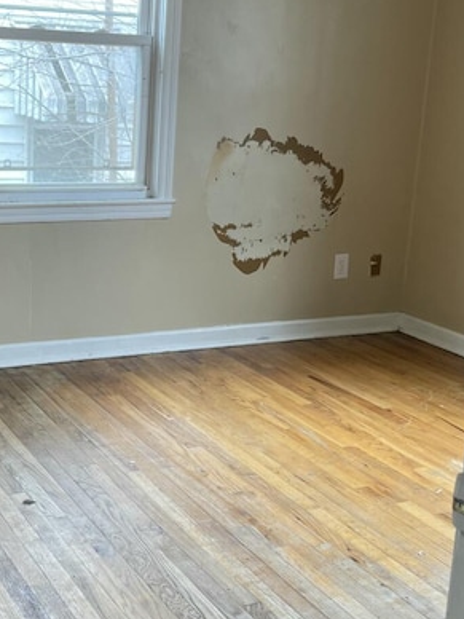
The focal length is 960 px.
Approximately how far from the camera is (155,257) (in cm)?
444

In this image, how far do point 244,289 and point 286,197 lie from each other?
489 mm

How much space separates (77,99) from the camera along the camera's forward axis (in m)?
4.11

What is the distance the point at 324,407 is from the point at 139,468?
1.02 metres

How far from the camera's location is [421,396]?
13.8 feet

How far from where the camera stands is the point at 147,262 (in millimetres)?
4421

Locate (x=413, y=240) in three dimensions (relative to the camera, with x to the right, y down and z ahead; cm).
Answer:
(94, -36, 510)

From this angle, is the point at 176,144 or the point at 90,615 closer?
the point at 90,615

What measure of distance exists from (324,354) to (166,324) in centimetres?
78

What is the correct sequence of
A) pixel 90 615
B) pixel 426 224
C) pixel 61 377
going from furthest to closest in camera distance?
pixel 426 224
pixel 61 377
pixel 90 615

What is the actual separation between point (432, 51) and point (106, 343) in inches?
86.6

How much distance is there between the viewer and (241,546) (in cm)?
274

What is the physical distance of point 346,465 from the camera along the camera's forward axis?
3396 millimetres

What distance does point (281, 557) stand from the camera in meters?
2.70

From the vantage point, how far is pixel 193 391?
4027 millimetres

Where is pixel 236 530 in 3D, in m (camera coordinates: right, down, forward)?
(0.01, 0.65, 2.83)

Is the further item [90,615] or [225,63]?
[225,63]

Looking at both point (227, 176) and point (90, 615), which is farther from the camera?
point (227, 176)

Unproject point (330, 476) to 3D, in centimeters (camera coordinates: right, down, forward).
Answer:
(33, 56, 329)

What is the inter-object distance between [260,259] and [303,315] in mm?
408

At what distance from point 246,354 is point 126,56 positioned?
1484 mm

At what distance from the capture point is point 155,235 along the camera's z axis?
4.41 metres

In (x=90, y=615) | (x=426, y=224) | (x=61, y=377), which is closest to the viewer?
(x=90, y=615)
